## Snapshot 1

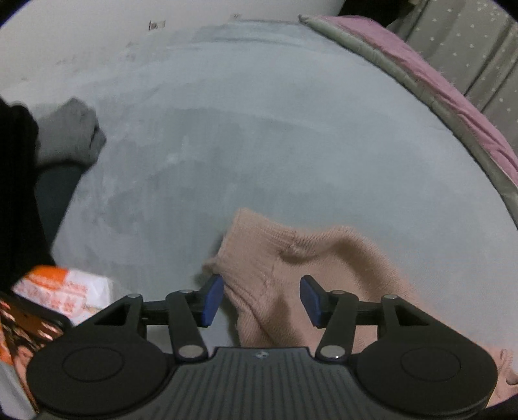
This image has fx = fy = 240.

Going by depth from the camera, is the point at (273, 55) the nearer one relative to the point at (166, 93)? no
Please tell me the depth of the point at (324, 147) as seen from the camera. about 32.4 centimeters
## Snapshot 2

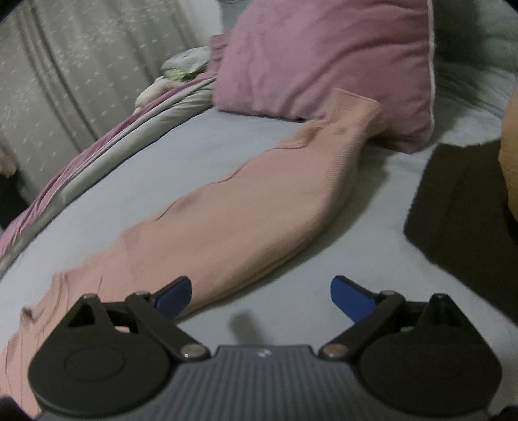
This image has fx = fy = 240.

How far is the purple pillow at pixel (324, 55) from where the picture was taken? about 23.6 centimeters
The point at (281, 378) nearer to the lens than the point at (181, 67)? yes
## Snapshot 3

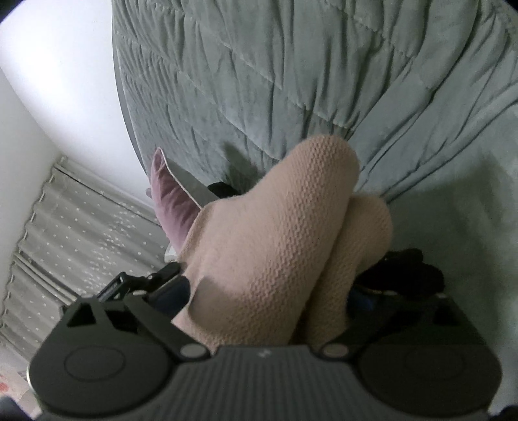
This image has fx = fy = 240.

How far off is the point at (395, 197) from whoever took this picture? about 26.9 centimeters
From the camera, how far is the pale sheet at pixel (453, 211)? about 18.3 centimeters
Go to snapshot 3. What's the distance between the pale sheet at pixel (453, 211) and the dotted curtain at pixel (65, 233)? about 319.1 centimeters
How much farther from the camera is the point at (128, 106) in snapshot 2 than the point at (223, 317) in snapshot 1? 157.0 centimeters
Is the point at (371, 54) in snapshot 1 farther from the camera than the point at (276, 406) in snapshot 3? yes
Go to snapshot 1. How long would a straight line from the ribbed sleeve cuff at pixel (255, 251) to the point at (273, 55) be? about 49.2 centimeters
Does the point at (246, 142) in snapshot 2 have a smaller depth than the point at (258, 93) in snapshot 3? no
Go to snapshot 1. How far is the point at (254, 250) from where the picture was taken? about 18.7 centimeters
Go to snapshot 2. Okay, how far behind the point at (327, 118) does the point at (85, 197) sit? about 39.5 centimeters
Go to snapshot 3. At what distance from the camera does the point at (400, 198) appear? about 26.4 centimeters
